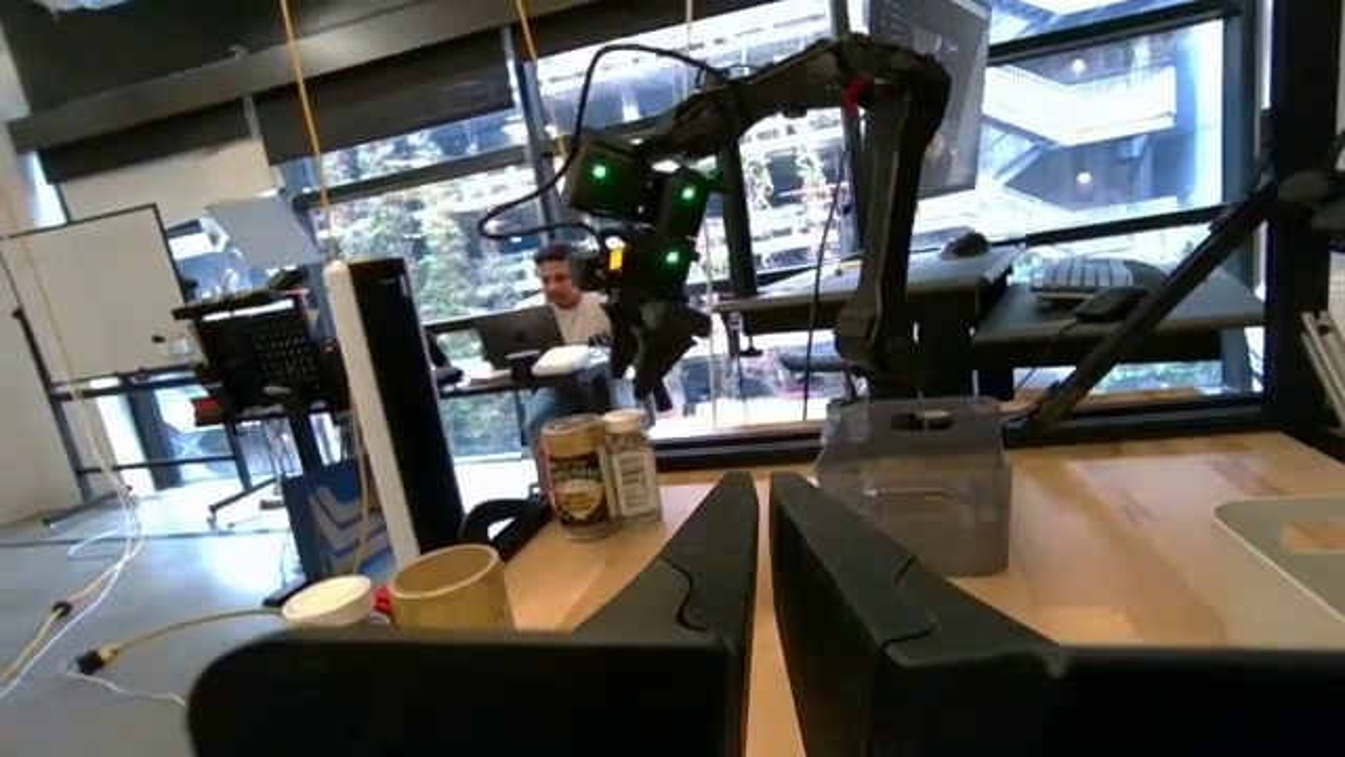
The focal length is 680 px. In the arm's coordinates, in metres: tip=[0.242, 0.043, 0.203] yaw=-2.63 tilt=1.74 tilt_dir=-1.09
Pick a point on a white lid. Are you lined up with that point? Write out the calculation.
White lid: pixel (333, 602)
Going straight down, the gripper lands: below the picture
Gap right in the picture ≈ -0.214 m
Gap up in the picture ≈ 0.227 m
Picture right, in the arm's axes = (cos(yaw), sin(yaw)) = (cos(-2.63), sin(-2.63)) = (-0.872, -0.490)
Picture up, in the arm's axes = (-sin(yaw), cos(yaw)) = (0.490, -0.872)
Move = gap right · picture right + gap up · picture up = -0.214 · (-0.872, -0.490) + 0.227 · (0.490, -0.872) = (0.298, -0.093) m
New position = tip + move = (0.242, 0.043) + (0.298, -0.093) = (0.540, -0.050) m
Distance to move = √(0.298² + (-0.093)²) = 0.312 m
Lined up (within 0.02 m)? 0.312 ≥ 0.02, so no
